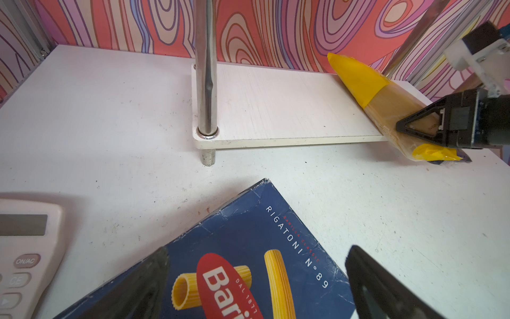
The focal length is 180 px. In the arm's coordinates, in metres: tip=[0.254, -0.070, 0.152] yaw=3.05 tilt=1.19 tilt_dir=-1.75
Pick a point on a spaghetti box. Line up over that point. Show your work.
Spaghetti box: at (248, 265)
Going straight down, the gripper lands at: (236, 283)
Error right in the image ≈ 0.010 m
Error up in the image ≈ 0.013 m
Image right, in the arm's axes = (cos(yaw), sin(yaw)) = (cos(3.05), sin(3.05)) = (-0.996, 0.091)
Image up, in the arm's axes = (-sin(yaw), cos(yaw)) = (-0.091, -0.996)
Move = error right × image right + error up × image up = 0.010 × (-0.996, 0.091) + 0.013 × (-0.091, -0.996) = (-0.011, -0.012) m
Target = tip + move = (0.254, -0.070) + (-0.011, -0.012) = (0.243, -0.082) m
Length of the move = √((-0.011)² + (-0.012)²) = 0.016 m
Lined up to begin with (within 0.02 m)? 0.016 < 0.02, so yes
